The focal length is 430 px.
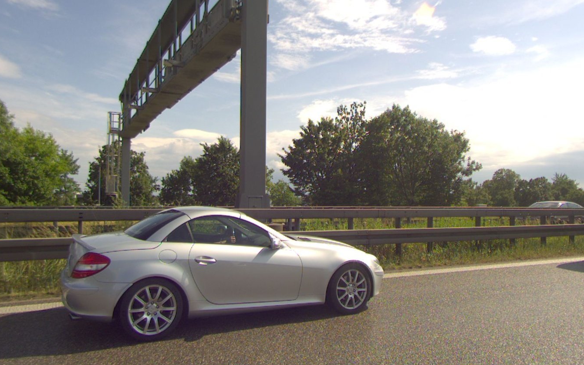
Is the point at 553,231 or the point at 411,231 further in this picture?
the point at 553,231

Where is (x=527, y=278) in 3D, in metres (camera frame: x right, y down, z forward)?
(4.11, 1.62, 7.70)

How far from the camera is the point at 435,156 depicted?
3887cm

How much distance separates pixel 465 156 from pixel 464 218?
36.3 metres

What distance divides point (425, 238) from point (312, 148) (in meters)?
30.1

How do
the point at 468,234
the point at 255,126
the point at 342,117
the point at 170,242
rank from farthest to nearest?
the point at 342,117 > the point at 468,234 > the point at 255,126 > the point at 170,242

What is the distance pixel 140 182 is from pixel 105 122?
1620 cm

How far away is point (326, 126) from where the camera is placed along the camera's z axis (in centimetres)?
3952

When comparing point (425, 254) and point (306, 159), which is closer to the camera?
point (425, 254)

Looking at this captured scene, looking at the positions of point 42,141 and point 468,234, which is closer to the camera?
point 468,234

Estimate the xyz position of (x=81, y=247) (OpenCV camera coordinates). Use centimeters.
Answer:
(-199, 59, 395)

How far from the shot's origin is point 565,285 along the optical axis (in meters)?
7.23

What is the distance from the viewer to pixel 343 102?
43.1 meters

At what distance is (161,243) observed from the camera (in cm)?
427

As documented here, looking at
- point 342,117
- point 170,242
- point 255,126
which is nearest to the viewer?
point 170,242

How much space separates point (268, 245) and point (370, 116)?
35406 millimetres

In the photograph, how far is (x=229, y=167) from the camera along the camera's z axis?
43593 millimetres

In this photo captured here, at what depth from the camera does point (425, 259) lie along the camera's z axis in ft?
30.9

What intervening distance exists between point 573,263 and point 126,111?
67.0 feet

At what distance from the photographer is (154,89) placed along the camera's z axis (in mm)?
16048

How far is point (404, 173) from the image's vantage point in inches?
1899

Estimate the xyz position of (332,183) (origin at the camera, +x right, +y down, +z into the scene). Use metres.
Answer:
(3.56, 0.06, 37.74)

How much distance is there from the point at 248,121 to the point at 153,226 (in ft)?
14.0
